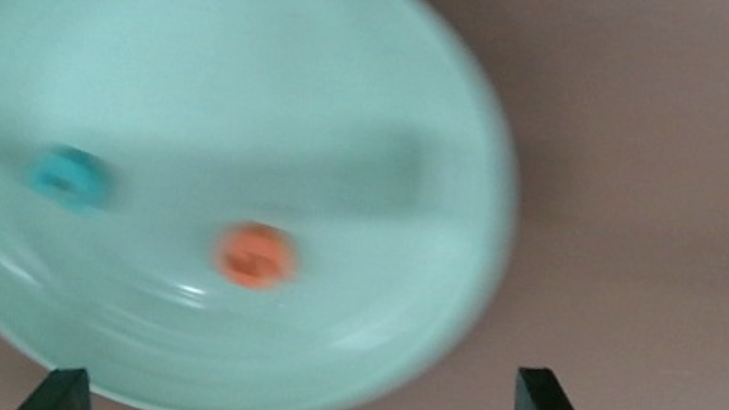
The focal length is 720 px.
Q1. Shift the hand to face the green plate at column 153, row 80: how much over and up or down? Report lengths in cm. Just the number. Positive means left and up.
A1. (5.7, 6.6)

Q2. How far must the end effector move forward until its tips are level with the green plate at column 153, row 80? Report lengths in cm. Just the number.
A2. 8.5

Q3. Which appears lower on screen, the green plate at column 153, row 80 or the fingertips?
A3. the fingertips

